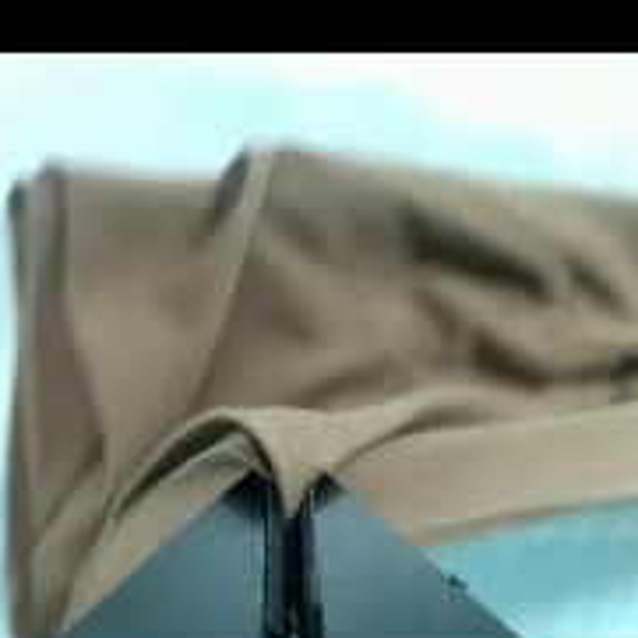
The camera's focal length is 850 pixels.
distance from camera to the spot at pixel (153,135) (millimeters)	286
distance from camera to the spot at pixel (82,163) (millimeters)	272
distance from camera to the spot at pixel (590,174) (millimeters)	439
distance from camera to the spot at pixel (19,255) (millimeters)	258
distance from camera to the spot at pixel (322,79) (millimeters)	331
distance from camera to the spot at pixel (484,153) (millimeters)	389
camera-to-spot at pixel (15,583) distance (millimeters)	252
